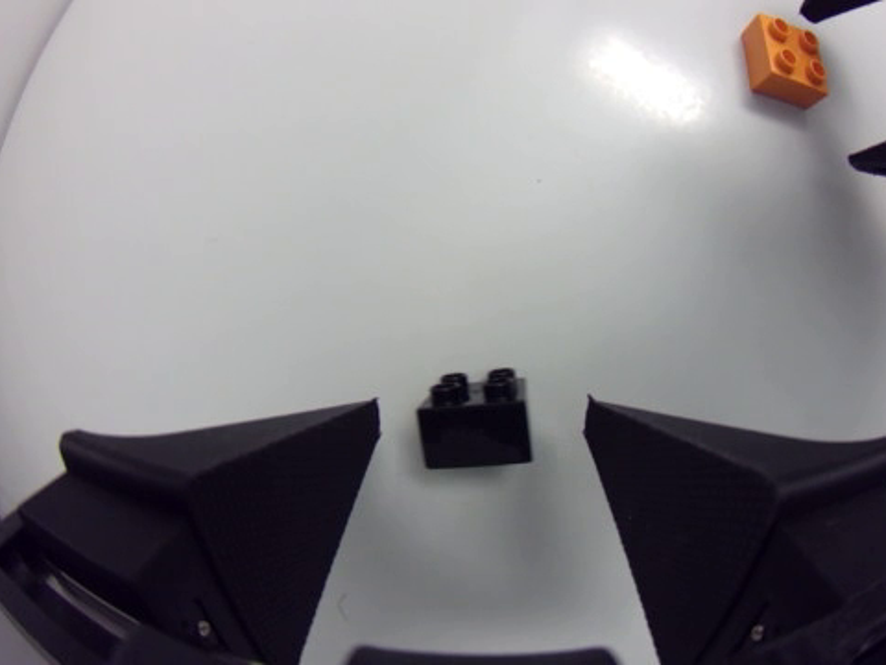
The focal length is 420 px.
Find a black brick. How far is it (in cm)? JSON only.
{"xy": [475, 420], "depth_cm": 11.9}
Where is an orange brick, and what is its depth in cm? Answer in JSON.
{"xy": [789, 58], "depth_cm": 11.0}
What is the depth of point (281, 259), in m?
0.152
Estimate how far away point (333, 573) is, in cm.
15.4
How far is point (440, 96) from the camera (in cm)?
14.4
